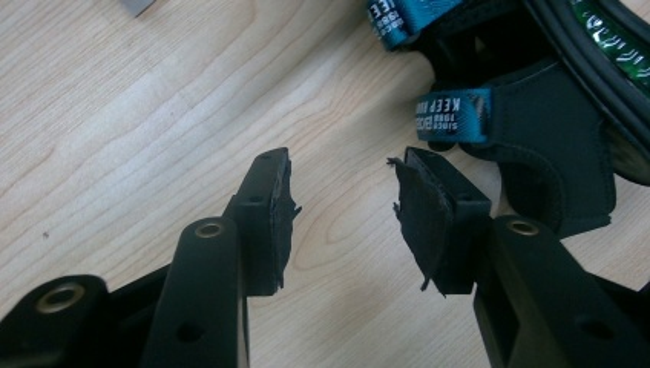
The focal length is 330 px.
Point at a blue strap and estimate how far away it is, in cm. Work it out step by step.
Location: (454, 111)
Opposite edges: (416, 115), (489, 115)
Apparent span = 489 - 416 = 73 px
Real span: about 3.0 cm
Depth = focal length * real span / apparent span = 330 * 3.0 / 73 = 13.6 cm
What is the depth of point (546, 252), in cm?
6.7
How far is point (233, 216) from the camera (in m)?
0.082
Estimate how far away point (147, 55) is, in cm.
17.8
